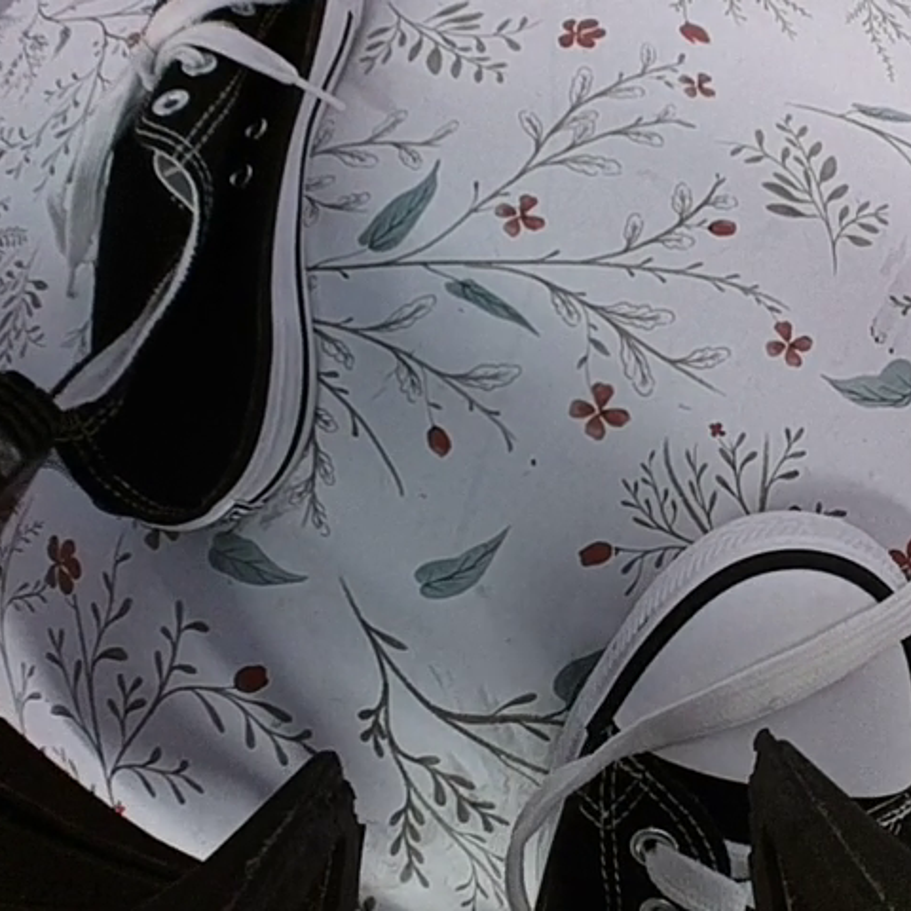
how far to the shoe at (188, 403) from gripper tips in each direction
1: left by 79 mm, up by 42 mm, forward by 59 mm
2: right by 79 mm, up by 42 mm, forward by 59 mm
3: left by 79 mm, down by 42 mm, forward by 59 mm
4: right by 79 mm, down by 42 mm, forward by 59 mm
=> 1
